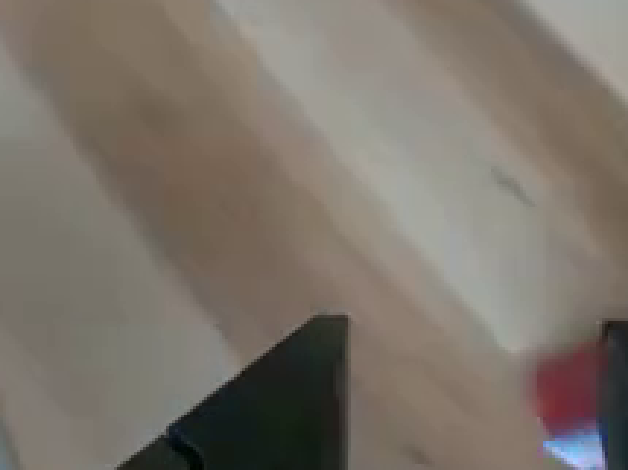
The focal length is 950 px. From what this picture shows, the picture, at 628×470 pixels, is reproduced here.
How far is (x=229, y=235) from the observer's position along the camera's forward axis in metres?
0.192

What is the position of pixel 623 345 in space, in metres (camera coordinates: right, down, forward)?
(0.033, 0.012, 0.097)

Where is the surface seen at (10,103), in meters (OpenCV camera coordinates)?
(-0.068, -0.030, 0.220)

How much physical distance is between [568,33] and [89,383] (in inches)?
4.89

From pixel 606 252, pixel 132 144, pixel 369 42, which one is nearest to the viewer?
pixel 606 252

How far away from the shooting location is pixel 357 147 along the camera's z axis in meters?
0.178

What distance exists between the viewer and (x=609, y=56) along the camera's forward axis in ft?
0.507

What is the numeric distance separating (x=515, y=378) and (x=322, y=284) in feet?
0.134

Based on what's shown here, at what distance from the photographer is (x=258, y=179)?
18.8cm

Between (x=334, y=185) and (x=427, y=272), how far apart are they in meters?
0.025

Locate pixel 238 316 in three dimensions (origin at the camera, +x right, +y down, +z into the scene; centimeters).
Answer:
(-1.5, 1.6, 19.1)

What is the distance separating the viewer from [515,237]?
0.536 feet

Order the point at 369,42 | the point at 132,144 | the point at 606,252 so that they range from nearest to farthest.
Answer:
the point at 606,252, the point at 369,42, the point at 132,144

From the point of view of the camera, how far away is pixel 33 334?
0.217 metres

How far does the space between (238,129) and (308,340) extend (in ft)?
0.323

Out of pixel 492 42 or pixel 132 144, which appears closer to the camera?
pixel 492 42

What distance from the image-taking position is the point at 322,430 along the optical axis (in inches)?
3.25

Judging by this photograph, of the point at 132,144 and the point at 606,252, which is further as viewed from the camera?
the point at 132,144

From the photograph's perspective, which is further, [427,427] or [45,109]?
[45,109]

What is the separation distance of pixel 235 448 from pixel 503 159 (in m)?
0.103

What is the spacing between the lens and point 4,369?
22.2cm

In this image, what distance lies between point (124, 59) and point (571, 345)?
111 mm

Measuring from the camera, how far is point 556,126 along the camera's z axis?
159 millimetres
